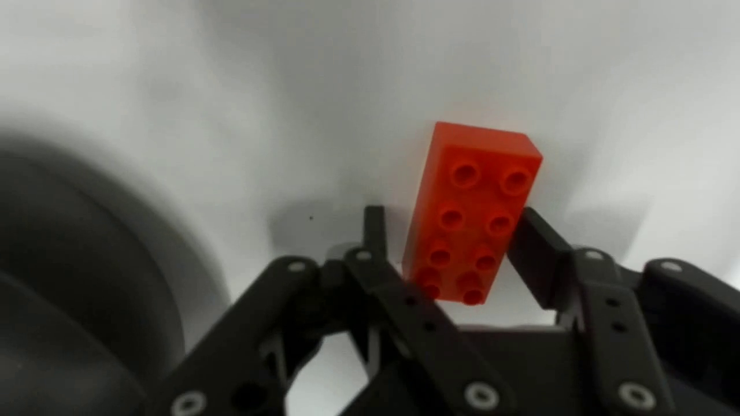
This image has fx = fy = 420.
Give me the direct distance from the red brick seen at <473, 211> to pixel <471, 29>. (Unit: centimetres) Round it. 5 cm
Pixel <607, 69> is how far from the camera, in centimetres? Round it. 13 cm
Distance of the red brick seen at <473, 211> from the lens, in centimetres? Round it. 14 cm
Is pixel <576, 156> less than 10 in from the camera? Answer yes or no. Yes
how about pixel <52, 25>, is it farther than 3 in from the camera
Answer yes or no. Yes
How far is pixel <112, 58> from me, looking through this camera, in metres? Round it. 0.13 m
